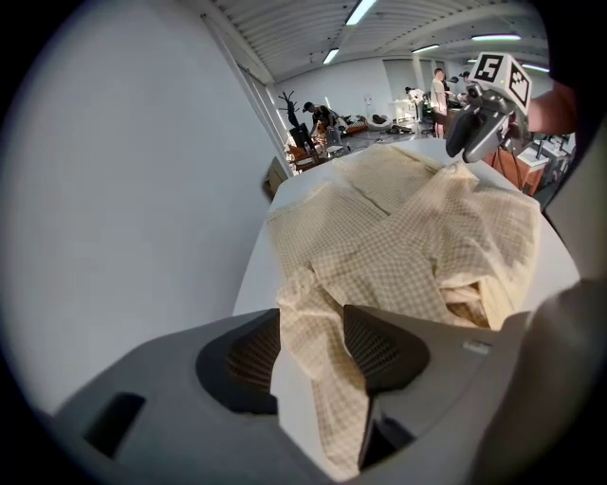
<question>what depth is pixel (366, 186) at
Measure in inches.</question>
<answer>11.2 inches or so.</answer>
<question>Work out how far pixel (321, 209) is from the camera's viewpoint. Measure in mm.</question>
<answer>Its depth is about 293 millimeters.</answer>
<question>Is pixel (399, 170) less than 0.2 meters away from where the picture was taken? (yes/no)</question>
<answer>no</answer>
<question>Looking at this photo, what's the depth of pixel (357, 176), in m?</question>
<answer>Roughly 0.318 meters.</answer>
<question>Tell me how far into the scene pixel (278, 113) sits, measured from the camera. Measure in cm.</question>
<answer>It's 280.4 centimeters away.</answer>
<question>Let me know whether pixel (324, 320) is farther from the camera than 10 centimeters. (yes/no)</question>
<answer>yes</answer>
